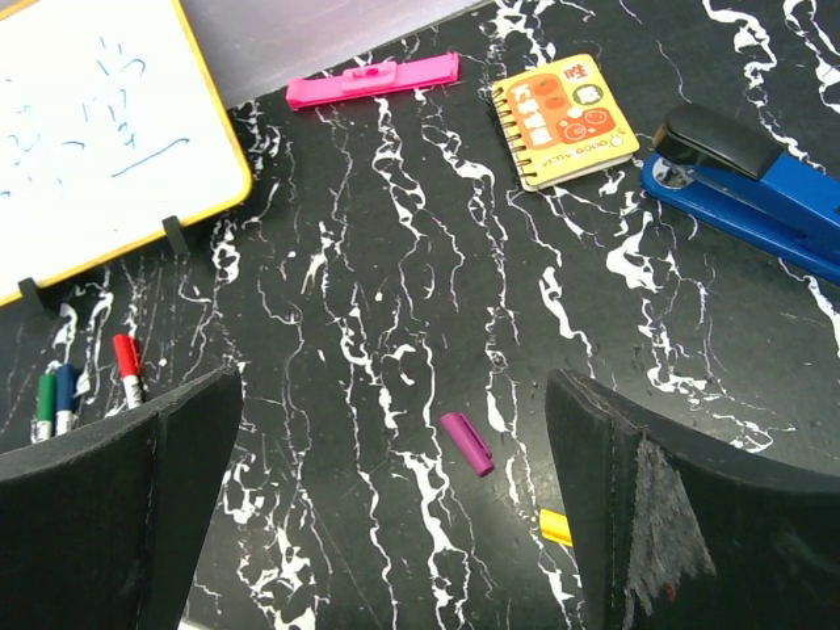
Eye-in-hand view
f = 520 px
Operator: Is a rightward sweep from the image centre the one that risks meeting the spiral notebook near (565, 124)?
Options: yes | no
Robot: yes
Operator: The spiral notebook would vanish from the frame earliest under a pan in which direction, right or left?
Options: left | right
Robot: left
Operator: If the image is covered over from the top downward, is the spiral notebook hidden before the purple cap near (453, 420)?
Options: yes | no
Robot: yes
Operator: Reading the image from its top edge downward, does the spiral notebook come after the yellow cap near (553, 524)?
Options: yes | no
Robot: no
